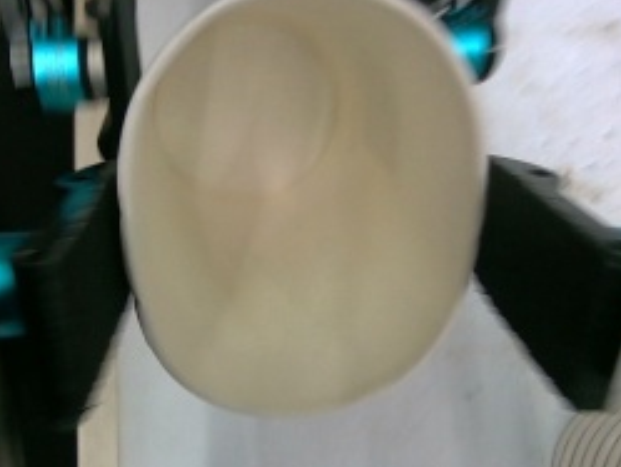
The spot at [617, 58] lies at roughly 0.235 m from the camera.
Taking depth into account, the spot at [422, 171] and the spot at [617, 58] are 0.176 m apart.
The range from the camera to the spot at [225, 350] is 0.098 m.
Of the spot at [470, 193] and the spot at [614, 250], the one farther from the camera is the spot at [470, 193].
